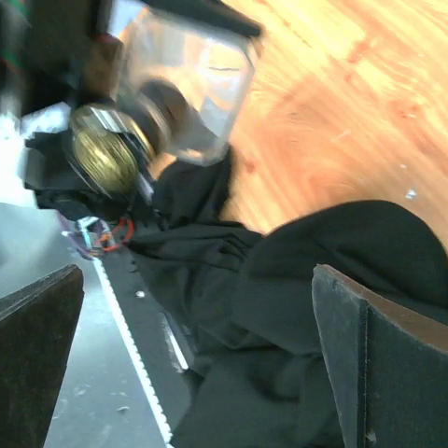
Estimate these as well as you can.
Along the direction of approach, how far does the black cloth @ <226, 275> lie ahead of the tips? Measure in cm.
Approx. 14.5 centimetres.

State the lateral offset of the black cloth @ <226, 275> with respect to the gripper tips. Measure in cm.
1.9 centimetres to the right.

